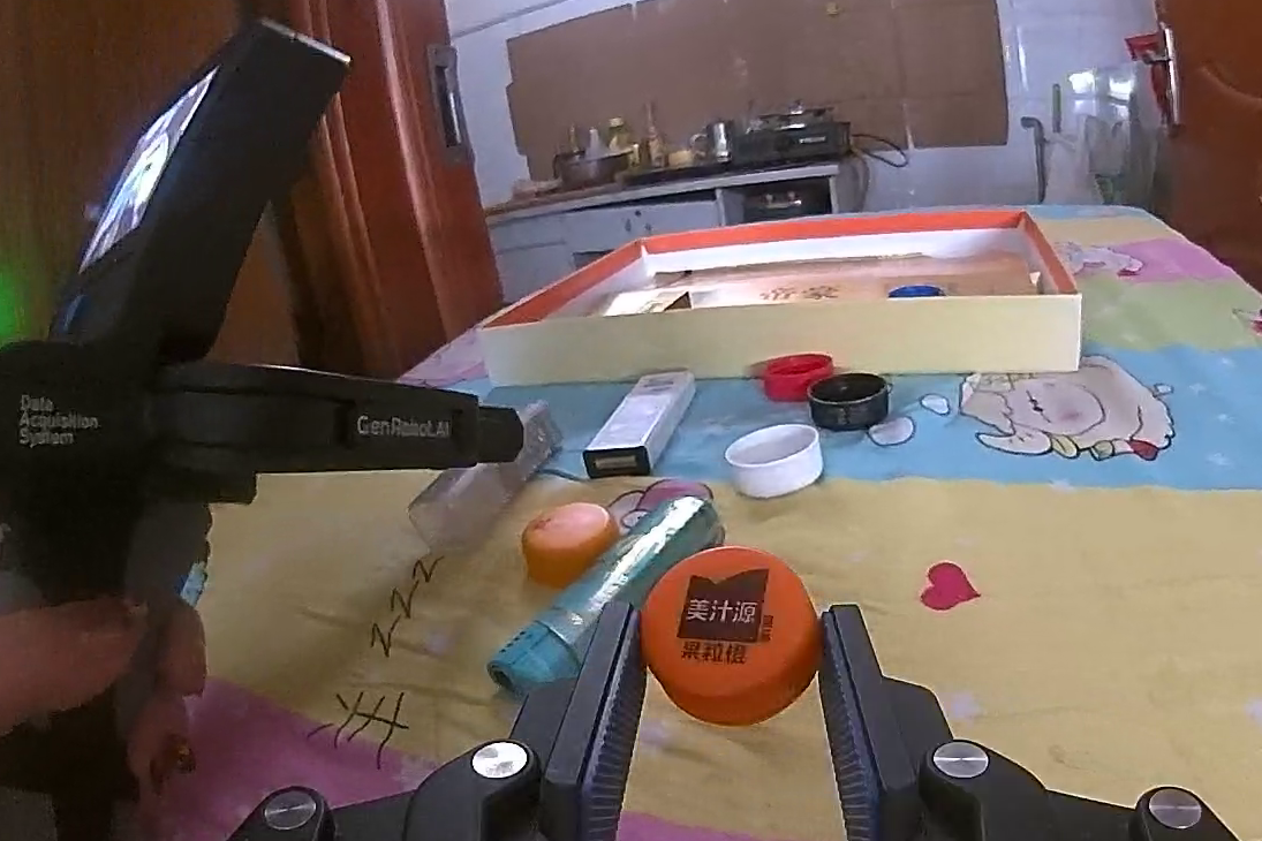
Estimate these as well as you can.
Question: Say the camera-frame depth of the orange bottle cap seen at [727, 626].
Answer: 11.2 centimetres

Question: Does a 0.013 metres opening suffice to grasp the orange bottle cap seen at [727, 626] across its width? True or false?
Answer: False

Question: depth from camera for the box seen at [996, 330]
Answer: 28.3 centimetres

